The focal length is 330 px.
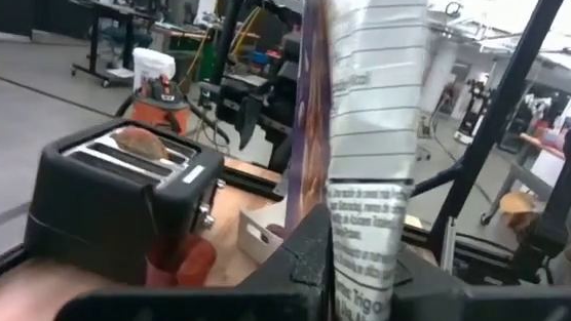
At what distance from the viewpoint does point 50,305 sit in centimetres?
45.6

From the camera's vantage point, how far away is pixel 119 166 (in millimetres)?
509

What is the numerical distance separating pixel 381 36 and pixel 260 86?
1.422 feet

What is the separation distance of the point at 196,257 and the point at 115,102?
3893 mm

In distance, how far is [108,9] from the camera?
429.1 cm

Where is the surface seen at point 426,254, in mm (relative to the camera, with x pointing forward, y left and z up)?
(848, -369, -247)

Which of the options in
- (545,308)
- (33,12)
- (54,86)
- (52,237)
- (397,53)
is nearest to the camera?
(545,308)

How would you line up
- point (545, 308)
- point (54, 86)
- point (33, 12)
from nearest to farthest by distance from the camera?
1. point (545, 308)
2. point (54, 86)
3. point (33, 12)

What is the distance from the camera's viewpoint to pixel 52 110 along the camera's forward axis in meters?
3.338

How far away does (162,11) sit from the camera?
15.292 feet

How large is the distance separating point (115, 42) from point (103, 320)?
17.817 feet

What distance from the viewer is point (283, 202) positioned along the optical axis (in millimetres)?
772

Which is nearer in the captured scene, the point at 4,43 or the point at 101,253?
the point at 101,253

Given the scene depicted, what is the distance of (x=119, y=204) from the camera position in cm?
45.9

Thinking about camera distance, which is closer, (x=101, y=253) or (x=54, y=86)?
(x=101, y=253)

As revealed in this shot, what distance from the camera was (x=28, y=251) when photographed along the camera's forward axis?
1.649 ft

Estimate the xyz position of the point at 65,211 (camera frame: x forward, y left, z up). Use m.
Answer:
(0.469, 0.302, -0.070)

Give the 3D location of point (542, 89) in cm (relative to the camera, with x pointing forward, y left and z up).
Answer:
(416.9, -339.3, 93.5)

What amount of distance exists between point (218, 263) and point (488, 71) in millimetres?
5027

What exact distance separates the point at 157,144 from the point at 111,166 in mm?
99

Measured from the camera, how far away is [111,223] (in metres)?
0.469

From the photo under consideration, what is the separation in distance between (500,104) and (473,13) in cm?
453.1
